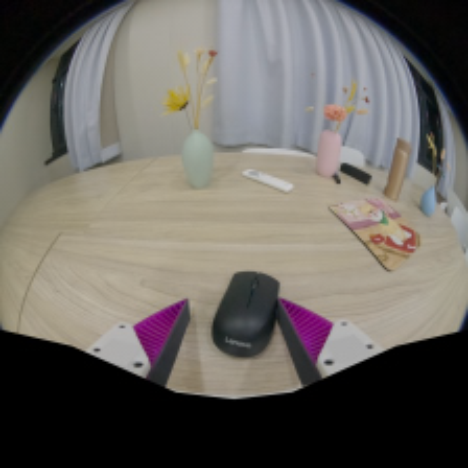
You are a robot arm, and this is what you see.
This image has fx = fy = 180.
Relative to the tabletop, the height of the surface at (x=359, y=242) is 0.0 centimetres.
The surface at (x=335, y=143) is 11.8 centimetres above the tabletop.
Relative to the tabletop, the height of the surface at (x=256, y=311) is 3.5 centimetres.
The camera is 19.2 centimetres above the tabletop.
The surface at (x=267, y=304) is 3.2 centimetres above the tabletop.
